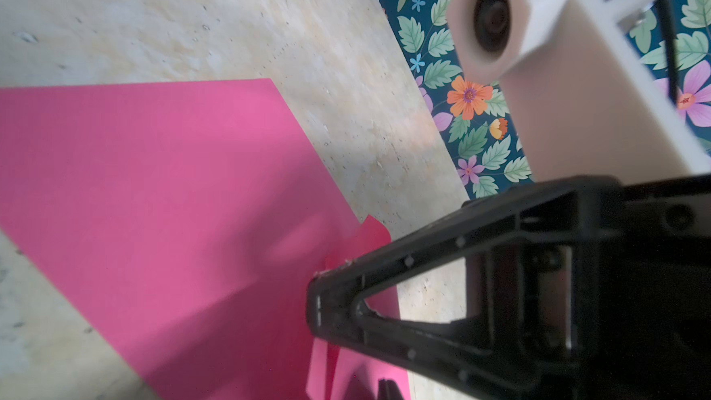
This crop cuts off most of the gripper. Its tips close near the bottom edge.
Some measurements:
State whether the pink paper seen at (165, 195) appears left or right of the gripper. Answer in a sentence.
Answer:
To line up with the pink paper seen at (165, 195), the gripper must shift left.
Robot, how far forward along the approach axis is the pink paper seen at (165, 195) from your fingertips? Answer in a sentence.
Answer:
To be level with the pink paper seen at (165, 195), the gripper must still advance 1.4 inches.
